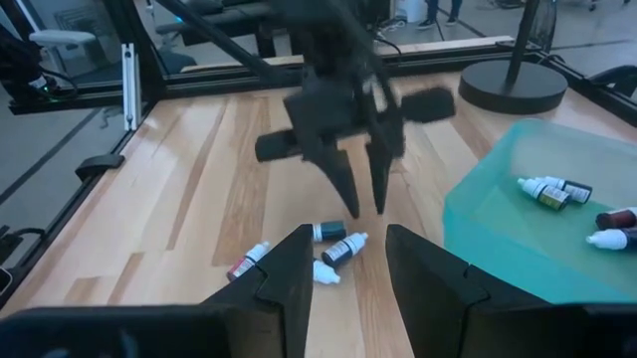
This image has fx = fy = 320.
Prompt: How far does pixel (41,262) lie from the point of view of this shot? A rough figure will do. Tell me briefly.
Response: Roughly 13 inches from the viewpoint.

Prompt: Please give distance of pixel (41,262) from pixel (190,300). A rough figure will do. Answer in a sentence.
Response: I'd say 7 inches.

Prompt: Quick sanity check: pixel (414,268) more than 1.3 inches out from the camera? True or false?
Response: true

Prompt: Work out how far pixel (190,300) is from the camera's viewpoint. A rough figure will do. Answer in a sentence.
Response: It's 11 inches away.

